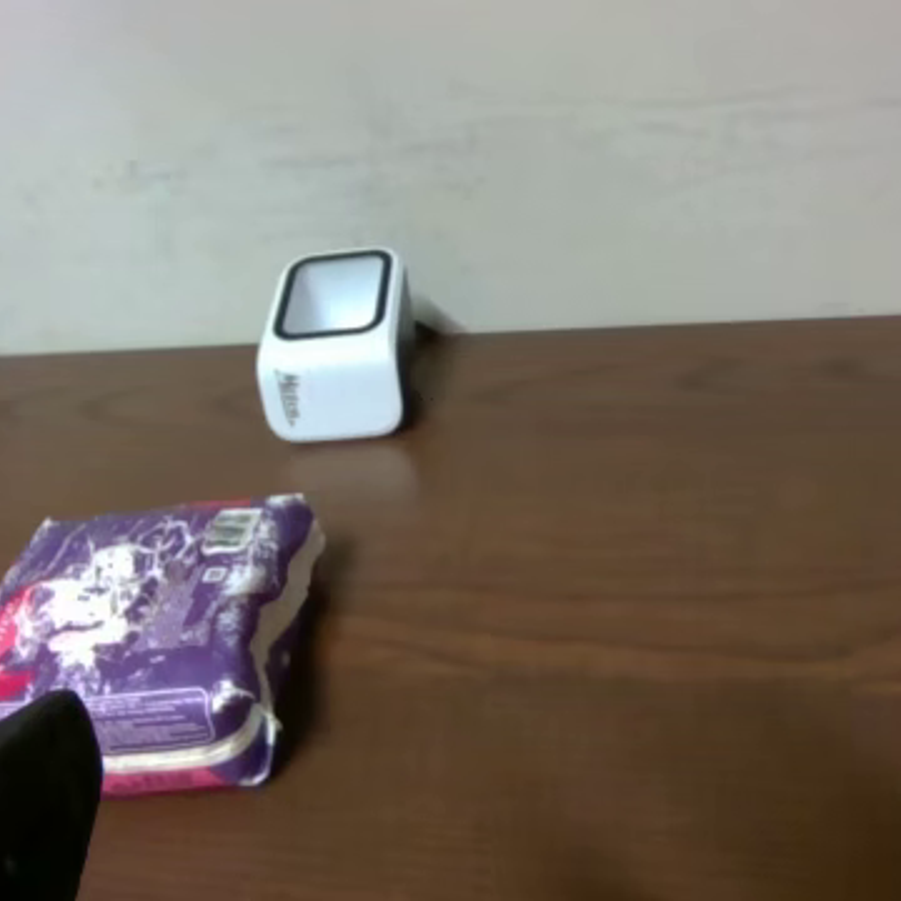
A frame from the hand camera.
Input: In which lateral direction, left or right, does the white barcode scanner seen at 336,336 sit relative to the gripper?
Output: Left
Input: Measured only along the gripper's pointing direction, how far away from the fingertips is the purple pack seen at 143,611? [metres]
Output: 0.175 metres
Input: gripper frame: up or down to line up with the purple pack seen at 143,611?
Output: Down
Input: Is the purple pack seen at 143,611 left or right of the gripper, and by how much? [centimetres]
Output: Left by 12.7 centimetres
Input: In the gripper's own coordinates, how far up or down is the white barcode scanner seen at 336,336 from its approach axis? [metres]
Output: Down by 0.073 metres
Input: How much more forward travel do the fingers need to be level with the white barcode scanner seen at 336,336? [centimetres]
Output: 40.5 centimetres
